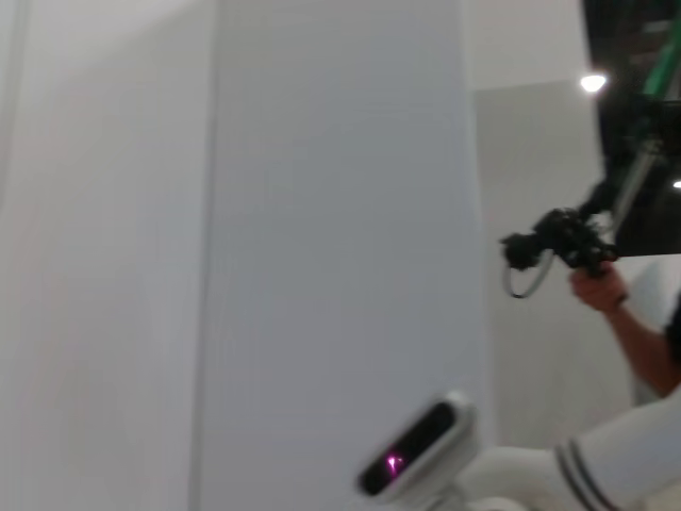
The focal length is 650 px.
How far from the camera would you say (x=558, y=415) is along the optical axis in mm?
1912

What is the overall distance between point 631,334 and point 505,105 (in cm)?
135.8

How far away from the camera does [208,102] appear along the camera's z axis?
1.024 meters

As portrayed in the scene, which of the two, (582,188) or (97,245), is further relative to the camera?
(582,188)

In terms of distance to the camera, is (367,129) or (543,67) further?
(543,67)

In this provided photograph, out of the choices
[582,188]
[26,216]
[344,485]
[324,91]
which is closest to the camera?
[26,216]

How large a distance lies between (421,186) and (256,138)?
0.882 feet

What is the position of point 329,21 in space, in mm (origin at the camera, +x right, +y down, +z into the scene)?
(-6, -375, 1034)

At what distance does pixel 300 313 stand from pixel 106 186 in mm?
305

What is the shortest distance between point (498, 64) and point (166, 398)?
6.144 feet

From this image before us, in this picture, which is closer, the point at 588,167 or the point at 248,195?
the point at 248,195

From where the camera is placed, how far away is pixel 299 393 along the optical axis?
2.830 ft

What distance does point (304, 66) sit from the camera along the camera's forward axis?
1.020 meters

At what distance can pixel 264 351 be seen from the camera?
0.891m

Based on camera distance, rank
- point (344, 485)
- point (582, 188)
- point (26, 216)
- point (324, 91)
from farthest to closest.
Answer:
point (582, 188), point (324, 91), point (344, 485), point (26, 216)

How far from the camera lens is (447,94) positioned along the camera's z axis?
0.957m

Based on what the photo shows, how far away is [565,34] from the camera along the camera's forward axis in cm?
224.8

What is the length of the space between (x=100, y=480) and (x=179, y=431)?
16.1cm

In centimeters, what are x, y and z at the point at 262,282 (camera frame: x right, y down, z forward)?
(-10.2, 3.5, 92.5)

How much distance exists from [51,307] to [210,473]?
1.086ft

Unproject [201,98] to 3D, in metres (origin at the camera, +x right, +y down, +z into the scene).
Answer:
(-0.203, -0.247, 1.006)

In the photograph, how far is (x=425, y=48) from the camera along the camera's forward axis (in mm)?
986

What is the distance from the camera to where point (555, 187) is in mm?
2125
